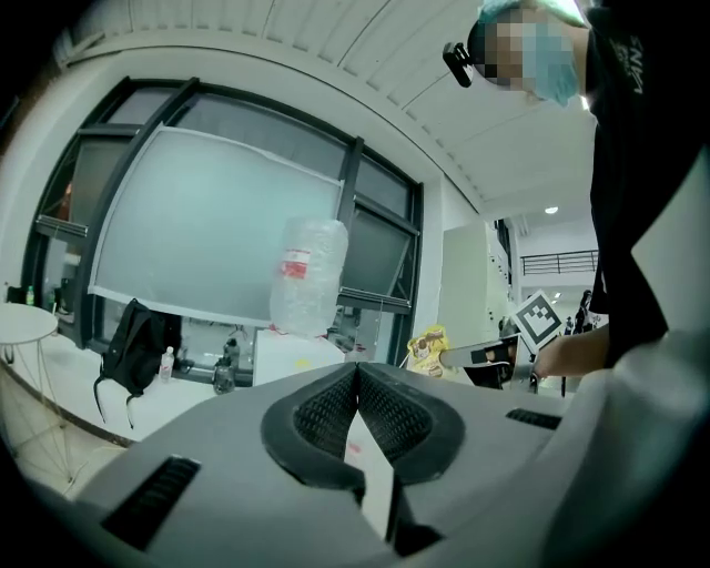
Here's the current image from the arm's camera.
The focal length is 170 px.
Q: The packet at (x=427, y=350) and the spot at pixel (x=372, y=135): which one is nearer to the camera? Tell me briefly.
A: It looks like the packet at (x=427, y=350) is nearer.
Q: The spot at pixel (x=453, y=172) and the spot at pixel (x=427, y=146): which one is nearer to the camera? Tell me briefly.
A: It looks like the spot at pixel (x=427, y=146) is nearer.
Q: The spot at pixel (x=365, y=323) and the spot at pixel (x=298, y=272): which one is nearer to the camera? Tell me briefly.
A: It looks like the spot at pixel (x=298, y=272) is nearer.
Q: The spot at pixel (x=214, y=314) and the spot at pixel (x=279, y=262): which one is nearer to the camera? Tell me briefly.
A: It looks like the spot at pixel (x=279, y=262) is nearer.
